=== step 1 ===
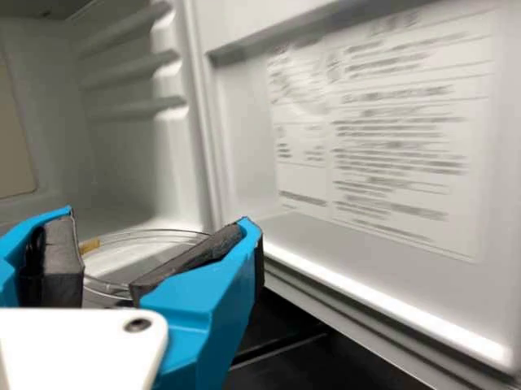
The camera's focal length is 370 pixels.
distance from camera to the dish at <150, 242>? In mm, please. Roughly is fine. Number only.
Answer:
406
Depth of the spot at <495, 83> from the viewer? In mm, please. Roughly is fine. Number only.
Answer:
149
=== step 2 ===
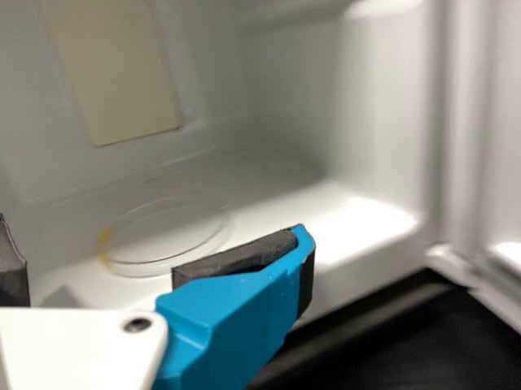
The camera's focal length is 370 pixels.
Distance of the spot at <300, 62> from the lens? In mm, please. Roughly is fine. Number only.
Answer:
317
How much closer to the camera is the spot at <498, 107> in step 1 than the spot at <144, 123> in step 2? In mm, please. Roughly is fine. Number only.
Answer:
273
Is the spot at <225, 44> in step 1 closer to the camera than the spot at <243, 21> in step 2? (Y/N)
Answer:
Y
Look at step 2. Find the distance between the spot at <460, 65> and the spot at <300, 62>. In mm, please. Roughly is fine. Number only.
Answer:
158
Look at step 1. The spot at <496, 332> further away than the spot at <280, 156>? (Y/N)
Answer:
N
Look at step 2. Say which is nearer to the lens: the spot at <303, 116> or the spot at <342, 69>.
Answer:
spot at <342, 69>
